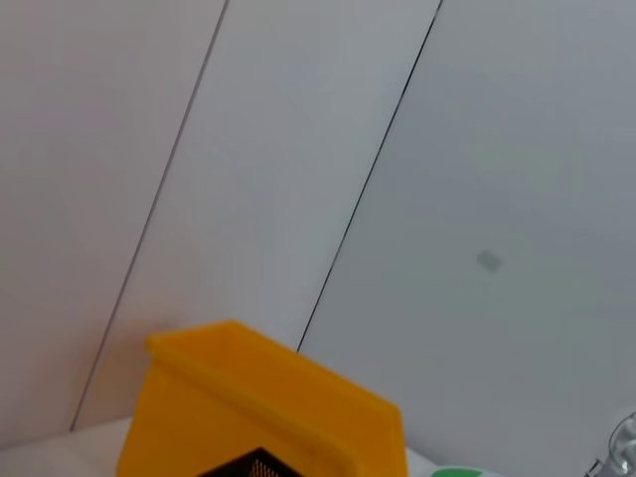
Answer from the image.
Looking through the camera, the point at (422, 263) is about 81.6 cm away.
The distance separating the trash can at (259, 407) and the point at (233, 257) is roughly 21.1 cm.
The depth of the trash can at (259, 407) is 44.2 cm.
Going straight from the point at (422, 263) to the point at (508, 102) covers 23.2 cm.
